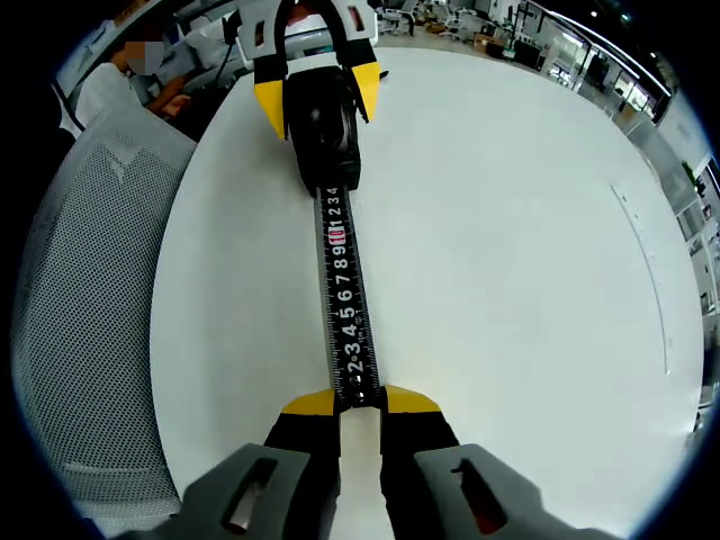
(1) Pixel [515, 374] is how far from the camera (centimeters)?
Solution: Roughly 12.2 cm
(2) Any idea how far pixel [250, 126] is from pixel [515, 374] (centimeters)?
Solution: Roughly 35.8 cm
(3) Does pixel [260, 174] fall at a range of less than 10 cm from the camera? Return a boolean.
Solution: False
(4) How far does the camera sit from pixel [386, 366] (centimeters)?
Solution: Roughly 12.9 cm
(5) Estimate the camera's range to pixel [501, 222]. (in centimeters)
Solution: Roughly 16.0 cm
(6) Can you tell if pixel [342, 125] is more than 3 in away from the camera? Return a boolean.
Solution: True
